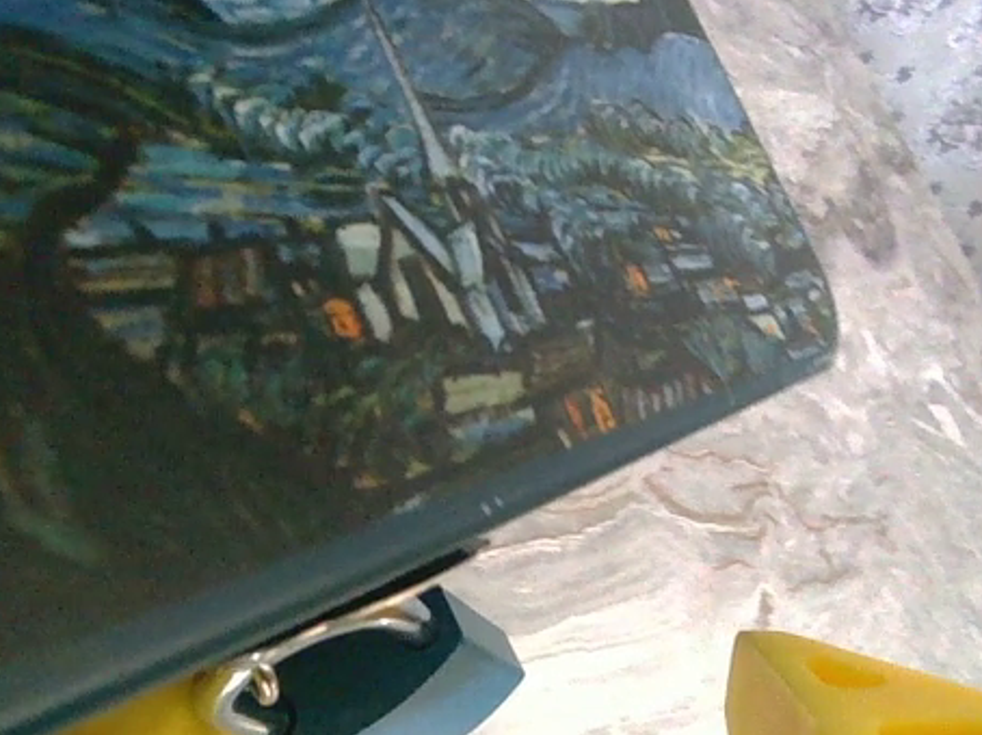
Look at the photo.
If a curtain were drawn across the photo starting from the right edge, would the starry-night painting seen at 282,208 be hidden before the centre is?
Answer: No
If the photo is revealed on screen with an upward wipe, which of the padlock seen at 362,679 or the starry-night painting seen at 282,208 shows up first?
Answer: The padlock
Drag the starry-night painting seen at 282,208 horizontally toward the nearest side edge of the frame. Which of its sides is at the back, left or right?
Answer: Right
